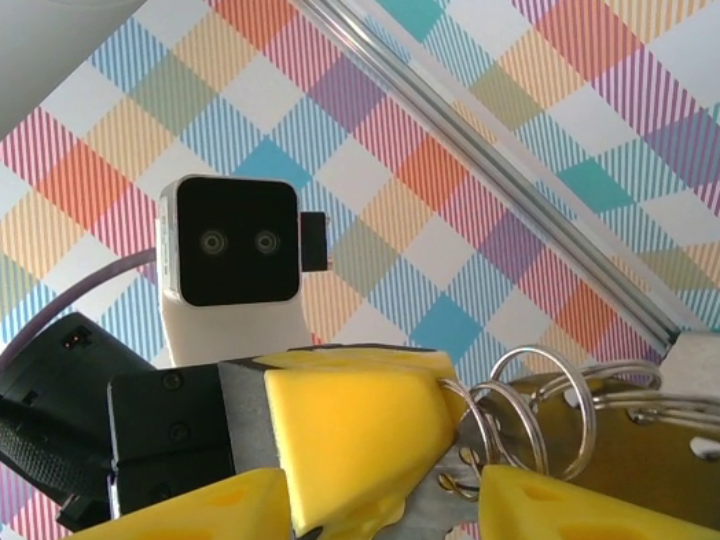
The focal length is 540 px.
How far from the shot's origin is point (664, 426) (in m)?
0.082

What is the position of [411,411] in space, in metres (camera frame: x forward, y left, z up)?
(0.103, -0.010, -0.027)

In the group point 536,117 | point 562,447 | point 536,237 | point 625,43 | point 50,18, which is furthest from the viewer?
point 50,18

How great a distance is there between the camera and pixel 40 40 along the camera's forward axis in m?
2.275

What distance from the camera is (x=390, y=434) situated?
0.103 metres

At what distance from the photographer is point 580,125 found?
0.662 m

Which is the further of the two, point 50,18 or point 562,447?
point 50,18

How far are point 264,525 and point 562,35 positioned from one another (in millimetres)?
614

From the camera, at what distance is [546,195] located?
838mm

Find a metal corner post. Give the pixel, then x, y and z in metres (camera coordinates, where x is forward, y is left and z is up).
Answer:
[471, 143], at (0.829, -0.172, 0.193)

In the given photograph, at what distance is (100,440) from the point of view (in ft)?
0.675

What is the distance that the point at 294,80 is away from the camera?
2.629 ft

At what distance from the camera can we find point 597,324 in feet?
2.900

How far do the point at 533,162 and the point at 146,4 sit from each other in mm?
589

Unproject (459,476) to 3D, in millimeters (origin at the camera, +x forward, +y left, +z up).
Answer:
(107, -20, -42)

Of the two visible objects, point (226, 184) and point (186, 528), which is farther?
point (226, 184)

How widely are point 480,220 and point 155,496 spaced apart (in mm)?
758

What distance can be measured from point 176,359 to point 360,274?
62.4cm
